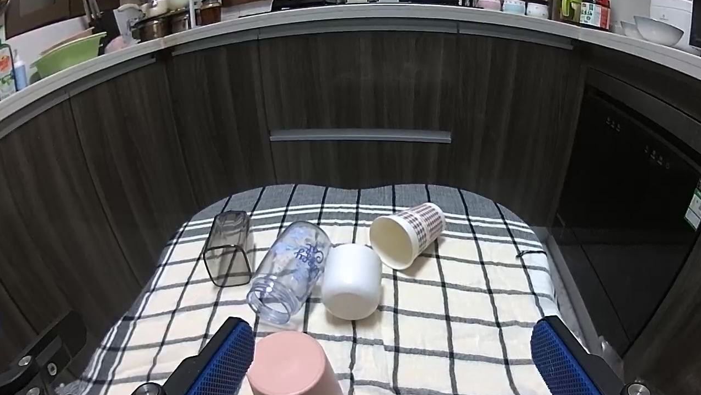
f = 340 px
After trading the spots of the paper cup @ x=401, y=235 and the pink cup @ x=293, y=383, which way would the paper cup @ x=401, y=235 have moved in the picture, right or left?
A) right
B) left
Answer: B
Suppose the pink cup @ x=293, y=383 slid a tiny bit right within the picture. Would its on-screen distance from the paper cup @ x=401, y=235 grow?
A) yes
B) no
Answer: B
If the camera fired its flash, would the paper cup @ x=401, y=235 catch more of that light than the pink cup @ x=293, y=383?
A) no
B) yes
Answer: A
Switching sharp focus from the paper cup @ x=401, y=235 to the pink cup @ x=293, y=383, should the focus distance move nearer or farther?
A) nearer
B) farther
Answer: A
